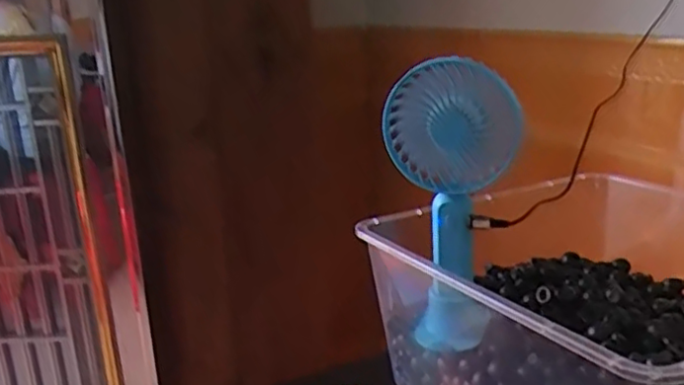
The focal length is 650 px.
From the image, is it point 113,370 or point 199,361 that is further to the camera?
point 199,361

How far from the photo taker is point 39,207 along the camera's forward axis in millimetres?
1172

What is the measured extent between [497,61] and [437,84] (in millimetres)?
807

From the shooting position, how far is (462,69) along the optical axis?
0.474 m

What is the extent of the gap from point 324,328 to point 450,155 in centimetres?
129.3

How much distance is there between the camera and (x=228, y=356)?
1.776 m

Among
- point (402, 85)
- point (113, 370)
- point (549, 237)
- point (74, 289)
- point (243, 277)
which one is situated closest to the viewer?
point (402, 85)

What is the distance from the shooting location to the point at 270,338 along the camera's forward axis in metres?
1.687

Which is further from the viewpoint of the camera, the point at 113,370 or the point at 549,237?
the point at 113,370

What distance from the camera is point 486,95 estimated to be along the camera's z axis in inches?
18.77

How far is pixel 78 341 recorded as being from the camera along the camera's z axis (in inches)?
48.65

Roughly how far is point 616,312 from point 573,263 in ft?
0.445

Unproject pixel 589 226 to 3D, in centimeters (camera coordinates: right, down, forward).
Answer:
(25.2, 3.5, 66.3)

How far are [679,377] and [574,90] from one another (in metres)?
0.923

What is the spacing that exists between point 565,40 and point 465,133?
737 mm

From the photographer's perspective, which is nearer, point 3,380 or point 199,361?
point 3,380

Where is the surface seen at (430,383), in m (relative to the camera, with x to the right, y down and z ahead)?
(0.071, 0.153, 0.520)

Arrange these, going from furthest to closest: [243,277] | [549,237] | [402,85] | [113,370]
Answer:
1. [243,277]
2. [113,370]
3. [549,237]
4. [402,85]

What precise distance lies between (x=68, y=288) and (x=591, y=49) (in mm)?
1014

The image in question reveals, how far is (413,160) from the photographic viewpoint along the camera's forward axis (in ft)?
1.688

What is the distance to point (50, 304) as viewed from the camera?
121.7 centimetres

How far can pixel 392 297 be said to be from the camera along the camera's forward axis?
53.7 cm

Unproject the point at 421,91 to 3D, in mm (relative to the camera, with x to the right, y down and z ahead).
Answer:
(61, -77, 497)
